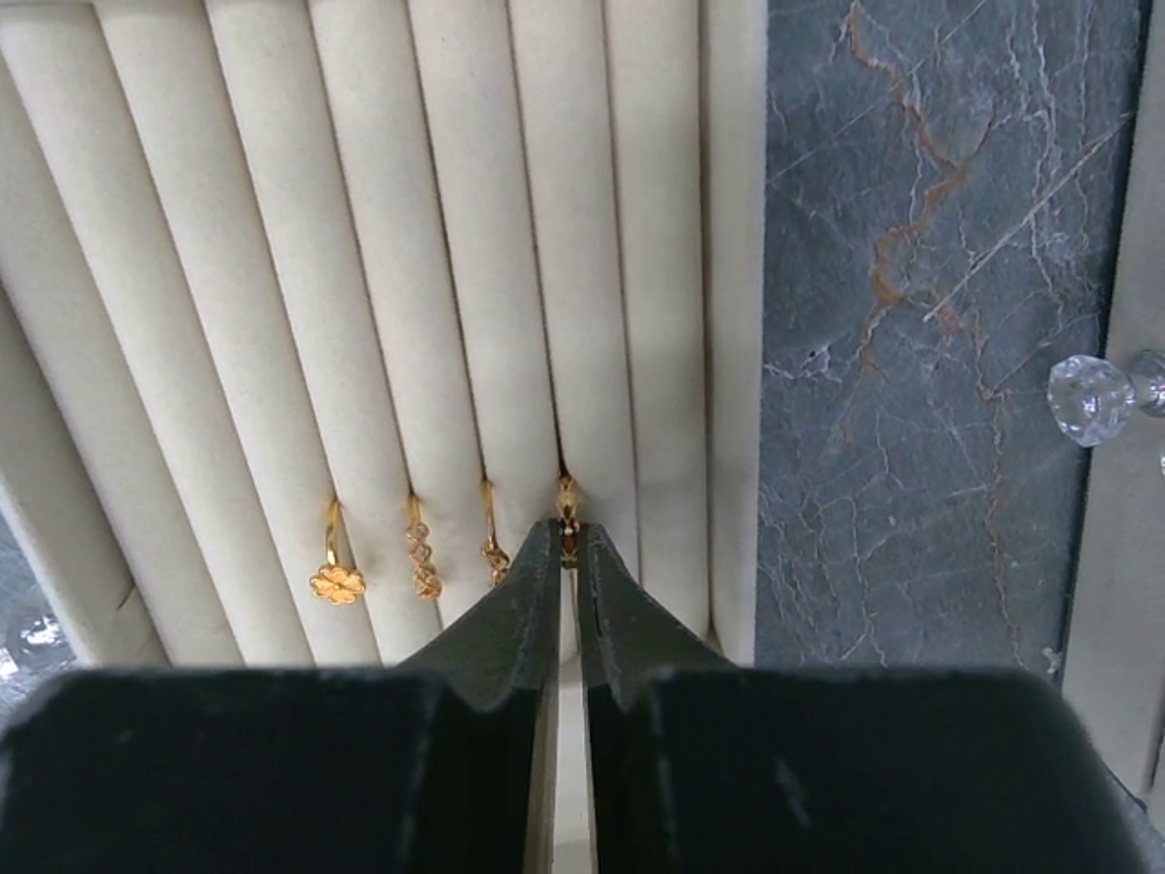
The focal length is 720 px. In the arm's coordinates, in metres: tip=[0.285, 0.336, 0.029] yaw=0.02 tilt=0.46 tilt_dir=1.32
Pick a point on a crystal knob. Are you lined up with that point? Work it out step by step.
Crystal knob: at (1094, 396)
Spot straight below the gripper: (568, 531)
Error right in the image ≈ 0.106 m
Error up in the image ≈ 0.030 m
Image right, in the arm's axes = (cos(yaw), sin(yaw)) = (cos(0.02), sin(0.02)) = (1.000, 0.020)
Image up, in the arm's axes = (-sin(yaw), cos(yaw)) = (-0.020, 1.000)
Move = error right * image right + error up * image up = 0.106 * (1.000, 0.020) + 0.030 * (-0.020, 1.000) = (0.105, 0.032) m
New position = tip + move = (0.285, 0.336) + (0.105, 0.032) = (0.390, 0.368) m
Length of the move = sqrt(0.105^2 + 0.032^2) = 0.110 m
Lined up (within 0.02 m)? 0.110 >= 0.02, so no
